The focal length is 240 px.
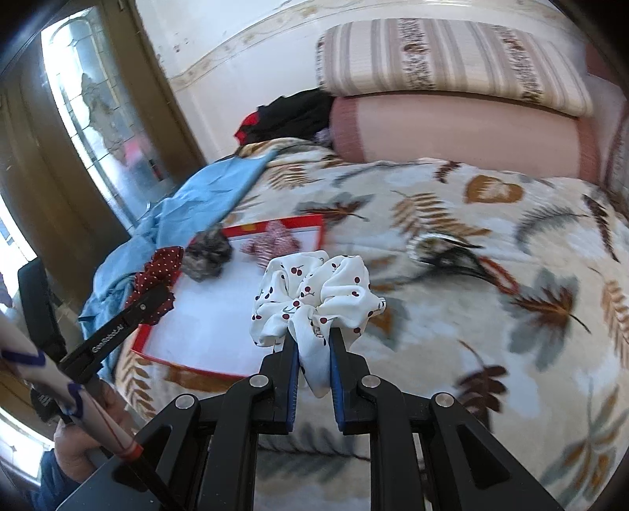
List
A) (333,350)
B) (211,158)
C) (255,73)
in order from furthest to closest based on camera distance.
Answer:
(211,158) → (255,73) → (333,350)

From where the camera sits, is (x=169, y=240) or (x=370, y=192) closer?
(x=370, y=192)

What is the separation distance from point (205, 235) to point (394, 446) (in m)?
0.399

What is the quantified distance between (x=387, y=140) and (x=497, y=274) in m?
0.445

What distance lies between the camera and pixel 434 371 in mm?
193

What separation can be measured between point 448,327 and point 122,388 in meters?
0.489

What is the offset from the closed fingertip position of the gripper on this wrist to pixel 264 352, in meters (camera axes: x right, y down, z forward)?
(-0.052, 0.052, 0.124)

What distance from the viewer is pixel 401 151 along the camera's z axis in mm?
524

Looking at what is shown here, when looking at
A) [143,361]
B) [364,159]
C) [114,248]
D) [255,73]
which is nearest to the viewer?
[143,361]

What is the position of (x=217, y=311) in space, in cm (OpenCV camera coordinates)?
(-13.0, 5.5, 31.6)

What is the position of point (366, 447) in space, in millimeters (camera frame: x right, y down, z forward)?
(47, 149, 162)

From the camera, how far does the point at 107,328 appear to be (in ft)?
0.409

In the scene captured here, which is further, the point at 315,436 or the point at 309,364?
the point at 315,436

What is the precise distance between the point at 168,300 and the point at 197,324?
109 millimetres

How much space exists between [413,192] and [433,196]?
3.8 centimetres

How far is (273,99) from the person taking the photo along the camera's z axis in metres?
0.830

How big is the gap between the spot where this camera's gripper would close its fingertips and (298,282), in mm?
32

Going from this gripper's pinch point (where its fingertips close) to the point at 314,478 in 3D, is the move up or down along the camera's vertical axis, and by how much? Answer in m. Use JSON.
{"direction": "down", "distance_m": 0.143}

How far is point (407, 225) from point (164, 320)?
415 millimetres

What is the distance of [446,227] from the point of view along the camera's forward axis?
318 millimetres

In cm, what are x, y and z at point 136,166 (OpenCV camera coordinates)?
(-82.4, -49.7, 84.1)

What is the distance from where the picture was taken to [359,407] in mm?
65

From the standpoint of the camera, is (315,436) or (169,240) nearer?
(315,436)

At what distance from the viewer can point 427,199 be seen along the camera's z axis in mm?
372

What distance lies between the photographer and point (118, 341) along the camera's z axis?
0.131 metres

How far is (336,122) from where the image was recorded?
58.4 cm

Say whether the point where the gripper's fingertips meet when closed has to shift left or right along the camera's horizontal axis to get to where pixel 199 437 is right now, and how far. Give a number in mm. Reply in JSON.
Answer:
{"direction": "left", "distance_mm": 34}
